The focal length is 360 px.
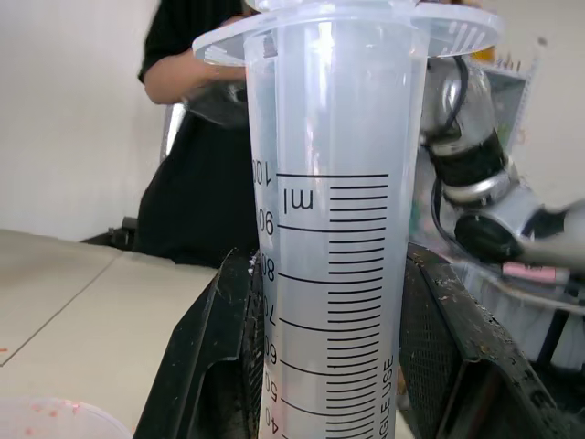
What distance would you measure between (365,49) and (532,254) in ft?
1.174

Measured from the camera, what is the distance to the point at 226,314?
2.66 inches

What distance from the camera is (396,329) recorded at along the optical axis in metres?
0.084

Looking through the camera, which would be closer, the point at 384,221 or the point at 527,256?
the point at 384,221

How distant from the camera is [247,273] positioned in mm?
79

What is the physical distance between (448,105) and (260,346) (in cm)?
26.4

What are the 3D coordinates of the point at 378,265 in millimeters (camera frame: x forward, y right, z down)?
(76, 18, 9)

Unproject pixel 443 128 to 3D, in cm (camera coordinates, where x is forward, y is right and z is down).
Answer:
(29.1, 12.3, -7.7)

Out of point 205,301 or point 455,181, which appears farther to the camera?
point 455,181

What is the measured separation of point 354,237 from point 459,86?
0.253 m

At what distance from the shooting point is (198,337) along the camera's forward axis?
0.064 meters

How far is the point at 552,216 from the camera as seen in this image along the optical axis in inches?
13.14

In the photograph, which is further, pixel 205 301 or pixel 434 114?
pixel 434 114

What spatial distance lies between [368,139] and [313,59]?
0.018 metres

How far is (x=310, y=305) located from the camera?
0.077m

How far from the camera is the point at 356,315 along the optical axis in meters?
0.077

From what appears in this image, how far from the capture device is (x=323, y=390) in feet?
0.273

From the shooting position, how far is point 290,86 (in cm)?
7.1

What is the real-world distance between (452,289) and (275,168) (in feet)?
0.142

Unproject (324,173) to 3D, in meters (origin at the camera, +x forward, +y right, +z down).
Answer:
(0.070, 0.006, -0.010)

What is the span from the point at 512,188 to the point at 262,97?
1.136 feet
